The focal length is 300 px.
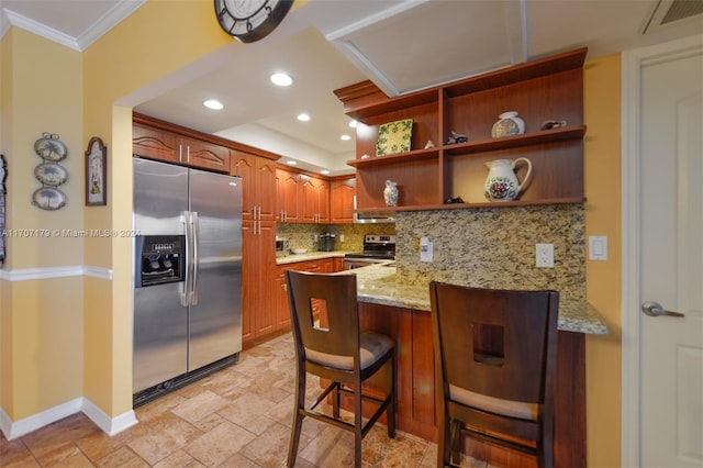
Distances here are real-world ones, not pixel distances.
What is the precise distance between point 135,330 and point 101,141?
1359 millimetres

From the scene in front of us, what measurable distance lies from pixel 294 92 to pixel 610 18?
175 cm

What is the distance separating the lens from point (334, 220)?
4.94m

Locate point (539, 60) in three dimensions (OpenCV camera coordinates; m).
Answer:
(0.92, -0.84, 1.45)

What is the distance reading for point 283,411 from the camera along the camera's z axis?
2.13 m

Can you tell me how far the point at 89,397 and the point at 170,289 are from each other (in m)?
0.85

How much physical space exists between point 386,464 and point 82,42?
128 inches

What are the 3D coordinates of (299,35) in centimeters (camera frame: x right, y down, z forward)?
(-27, -103, 154)

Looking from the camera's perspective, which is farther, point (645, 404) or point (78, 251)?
point (78, 251)

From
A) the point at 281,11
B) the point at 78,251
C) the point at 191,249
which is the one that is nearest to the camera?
the point at 281,11

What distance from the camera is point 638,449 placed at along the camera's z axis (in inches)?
53.9

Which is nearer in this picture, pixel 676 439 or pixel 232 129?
pixel 676 439

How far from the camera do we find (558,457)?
144 centimetres

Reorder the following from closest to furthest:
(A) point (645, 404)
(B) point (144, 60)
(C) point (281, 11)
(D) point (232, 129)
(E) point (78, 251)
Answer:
(C) point (281, 11), (A) point (645, 404), (B) point (144, 60), (E) point (78, 251), (D) point (232, 129)

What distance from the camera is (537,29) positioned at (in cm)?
128

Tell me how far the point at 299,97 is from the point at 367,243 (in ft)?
9.95

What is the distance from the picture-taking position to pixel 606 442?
139 centimetres

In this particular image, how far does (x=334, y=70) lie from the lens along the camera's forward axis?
1886 mm

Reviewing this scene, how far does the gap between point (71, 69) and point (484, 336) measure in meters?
3.13

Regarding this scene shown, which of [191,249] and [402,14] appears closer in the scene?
[402,14]

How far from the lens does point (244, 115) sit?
2.50m

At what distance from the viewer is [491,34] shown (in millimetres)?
1347

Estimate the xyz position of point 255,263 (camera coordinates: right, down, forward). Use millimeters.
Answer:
(-1081, 327, 3348)
